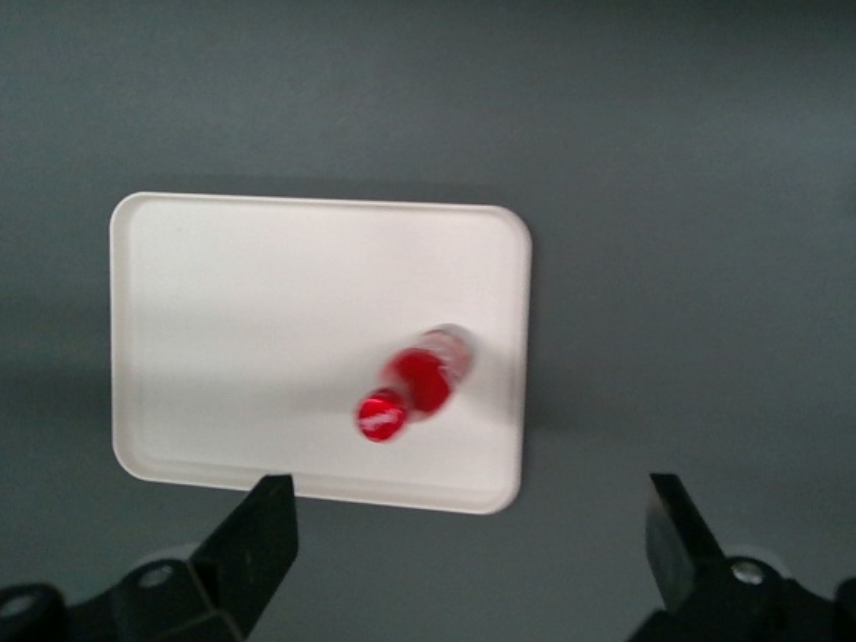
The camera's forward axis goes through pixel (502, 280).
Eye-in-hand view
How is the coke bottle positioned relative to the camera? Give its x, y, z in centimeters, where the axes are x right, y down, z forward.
-5.3, 6.4, 37.3
